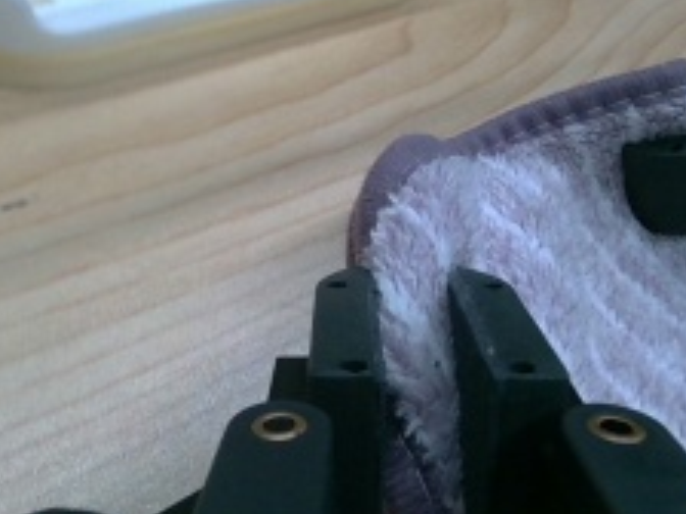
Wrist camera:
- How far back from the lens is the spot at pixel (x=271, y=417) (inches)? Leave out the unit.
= 2.7
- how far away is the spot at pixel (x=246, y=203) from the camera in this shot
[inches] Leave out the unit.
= 6.1
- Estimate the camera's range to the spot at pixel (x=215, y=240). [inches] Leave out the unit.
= 5.7
